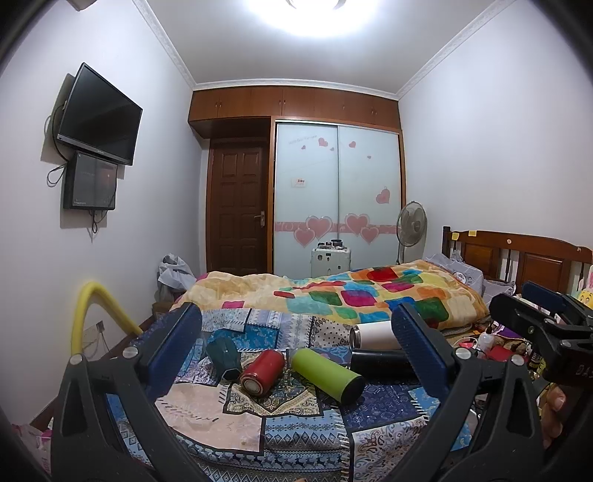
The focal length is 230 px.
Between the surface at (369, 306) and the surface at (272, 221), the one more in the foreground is the surface at (369, 306).
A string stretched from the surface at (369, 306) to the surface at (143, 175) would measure 6 feet.
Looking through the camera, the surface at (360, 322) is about 3 feet away.
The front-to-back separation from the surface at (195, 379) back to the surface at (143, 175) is 4 feet.
